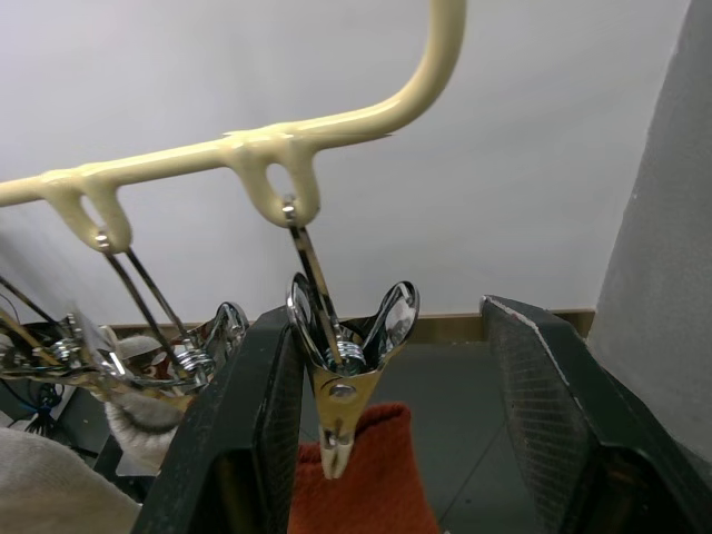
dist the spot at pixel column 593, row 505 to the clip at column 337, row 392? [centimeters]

5.8 cm

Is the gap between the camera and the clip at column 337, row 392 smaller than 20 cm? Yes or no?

yes

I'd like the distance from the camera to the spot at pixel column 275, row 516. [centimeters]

7.2 cm

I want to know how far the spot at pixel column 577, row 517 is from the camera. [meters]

0.064 m

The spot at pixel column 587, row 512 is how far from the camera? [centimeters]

6.3 cm

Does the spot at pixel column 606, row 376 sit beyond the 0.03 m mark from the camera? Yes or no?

yes

